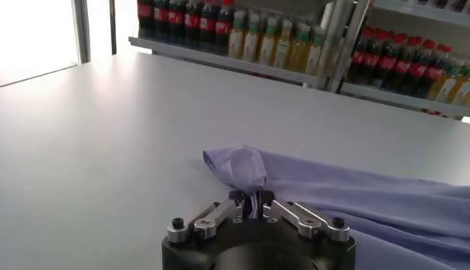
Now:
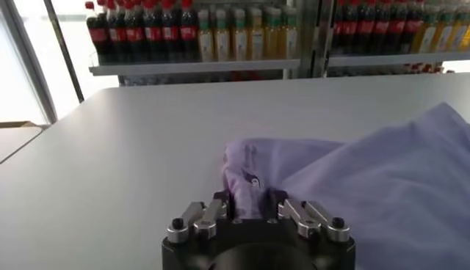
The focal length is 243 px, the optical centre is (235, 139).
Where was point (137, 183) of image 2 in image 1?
[134, 115]
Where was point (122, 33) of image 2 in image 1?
[164, 14]
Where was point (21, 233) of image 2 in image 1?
[44, 120]
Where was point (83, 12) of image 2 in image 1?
out of view
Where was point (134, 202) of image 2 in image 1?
[127, 125]
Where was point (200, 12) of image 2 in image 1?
[237, 13]
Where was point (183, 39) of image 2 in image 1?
[216, 32]
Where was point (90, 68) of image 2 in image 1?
[130, 37]
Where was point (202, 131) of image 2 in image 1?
[198, 99]
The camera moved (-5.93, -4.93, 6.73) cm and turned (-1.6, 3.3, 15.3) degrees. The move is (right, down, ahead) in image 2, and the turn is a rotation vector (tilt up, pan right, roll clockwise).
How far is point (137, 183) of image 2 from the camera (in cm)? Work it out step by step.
Match in image 1: (134, 115)
Lens distortion: small
With the camera's turn undone = (134, 115) rotated by (1.6, -3.3, -15.3) degrees = (113, 138)
Parallax in y = 138 - 183 = -45 px
Pixels from centre = 138 - 139 = -1 px
Depth = (focal length * move down - pixels from centre * move ahead) / parallax = (243 * (-4.93) - (-1) * 6.73) / (-45) = (-1197.99 - (-6.73)) / (-45) = -1191.26 / (-45) = 26.5 cm
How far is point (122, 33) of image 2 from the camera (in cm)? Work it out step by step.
Match in image 1: (164, 14)
Lens distortion: small
With the camera's turn undone = (164, 14) rotated by (1.6, -3.3, -15.3) degrees = (115, 28)
Parallax in x = 115 - 122 = -7 px, too small to triangulate
Depth by eye ~ 96.3 cm
